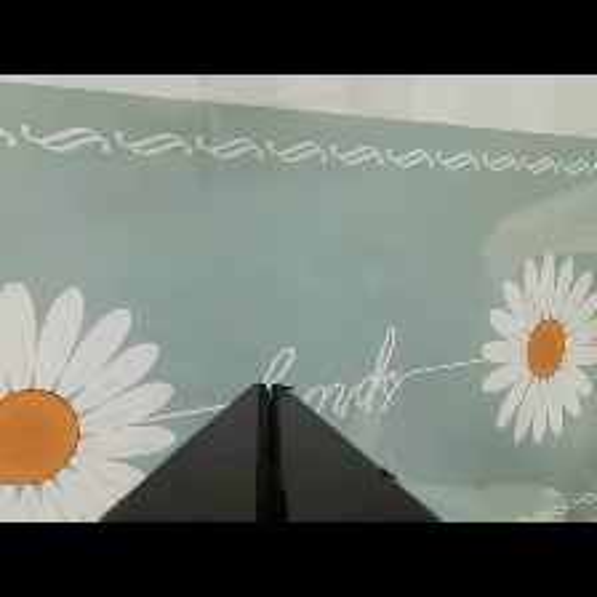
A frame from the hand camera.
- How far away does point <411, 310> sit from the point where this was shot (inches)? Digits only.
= 13.7
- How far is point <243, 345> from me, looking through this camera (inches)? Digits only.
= 11.6
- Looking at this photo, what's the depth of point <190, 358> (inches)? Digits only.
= 11.1
